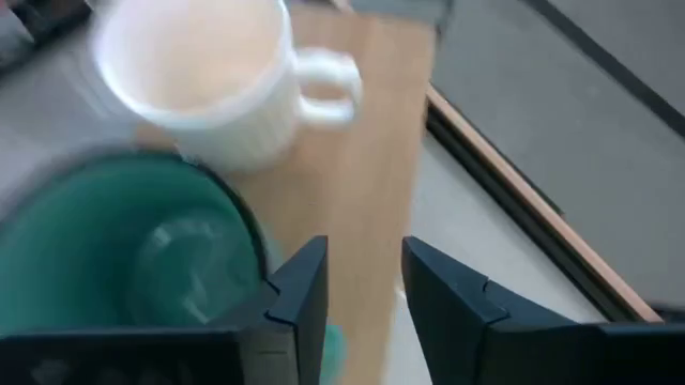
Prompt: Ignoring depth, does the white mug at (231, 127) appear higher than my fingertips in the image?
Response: Yes.

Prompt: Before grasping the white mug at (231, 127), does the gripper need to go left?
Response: Yes.

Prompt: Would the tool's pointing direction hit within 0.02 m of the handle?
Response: No.

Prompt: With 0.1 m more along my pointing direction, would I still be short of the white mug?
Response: No.

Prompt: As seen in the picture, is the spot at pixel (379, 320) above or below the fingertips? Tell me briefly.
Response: The spot at pixel (379, 320) appears below the fingertips in the picture.

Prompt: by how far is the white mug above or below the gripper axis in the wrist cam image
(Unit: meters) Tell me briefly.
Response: Around 0.028 m up, I think.

